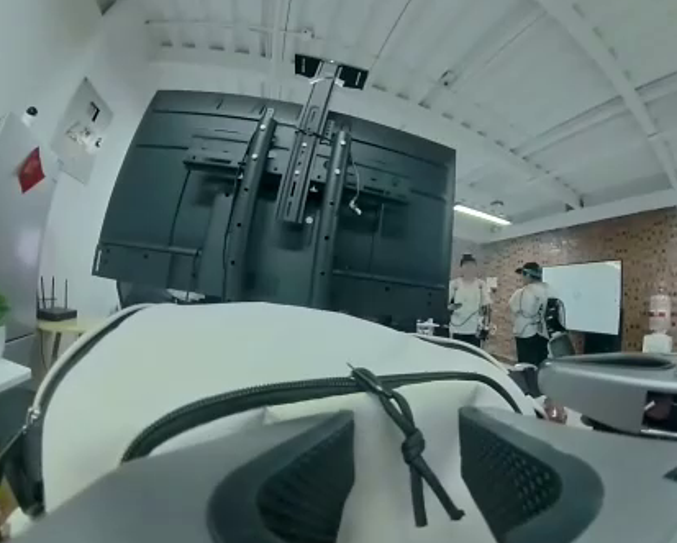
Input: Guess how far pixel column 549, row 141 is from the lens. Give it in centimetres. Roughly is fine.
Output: 201 centimetres
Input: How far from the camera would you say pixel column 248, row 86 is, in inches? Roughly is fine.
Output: 89 inches
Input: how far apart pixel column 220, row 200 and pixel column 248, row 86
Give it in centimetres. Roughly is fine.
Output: 235 centimetres
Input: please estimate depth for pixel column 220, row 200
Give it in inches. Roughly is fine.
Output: 28 inches
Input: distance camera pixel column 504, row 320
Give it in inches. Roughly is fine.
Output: 156 inches
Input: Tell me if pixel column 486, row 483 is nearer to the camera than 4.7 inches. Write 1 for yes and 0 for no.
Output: 1
